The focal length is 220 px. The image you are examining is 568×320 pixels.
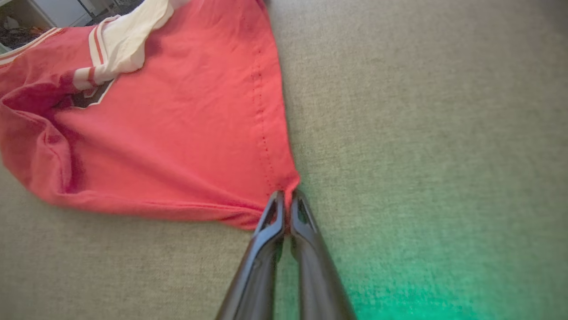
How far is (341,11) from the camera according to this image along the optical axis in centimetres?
14.2

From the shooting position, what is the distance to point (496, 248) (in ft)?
0.229

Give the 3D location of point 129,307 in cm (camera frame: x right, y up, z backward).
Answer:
(-6.5, -5.5, -9.0)

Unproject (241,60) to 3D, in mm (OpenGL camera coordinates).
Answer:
(-28, 75, -139)

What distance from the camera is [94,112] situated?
161 mm

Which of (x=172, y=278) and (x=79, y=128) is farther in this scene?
(x=79, y=128)

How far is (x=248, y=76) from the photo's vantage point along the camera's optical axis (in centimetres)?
13.1

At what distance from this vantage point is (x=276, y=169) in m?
0.101

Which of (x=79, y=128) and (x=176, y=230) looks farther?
(x=79, y=128)

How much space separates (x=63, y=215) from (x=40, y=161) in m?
0.052

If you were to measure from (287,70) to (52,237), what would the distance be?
15.7 centimetres

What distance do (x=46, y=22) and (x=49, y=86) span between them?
2664 millimetres

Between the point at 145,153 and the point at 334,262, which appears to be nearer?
the point at 334,262

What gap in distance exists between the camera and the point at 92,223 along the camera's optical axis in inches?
4.28

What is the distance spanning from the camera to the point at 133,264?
0.093m

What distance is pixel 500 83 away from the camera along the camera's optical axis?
0.092 meters

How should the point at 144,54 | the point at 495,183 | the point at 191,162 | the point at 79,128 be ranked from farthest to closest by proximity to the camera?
the point at 144,54, the point at 79,128, the point at 191,162, the point at 495,183

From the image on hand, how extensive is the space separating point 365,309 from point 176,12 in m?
0.248

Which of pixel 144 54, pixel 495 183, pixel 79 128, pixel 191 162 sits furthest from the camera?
pixel 144 54

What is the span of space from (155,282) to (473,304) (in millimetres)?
116

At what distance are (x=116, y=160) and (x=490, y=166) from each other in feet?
0.614

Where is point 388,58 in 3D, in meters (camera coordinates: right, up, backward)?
(0.054, 0.062, -0.112)

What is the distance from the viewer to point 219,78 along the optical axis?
13.8cm
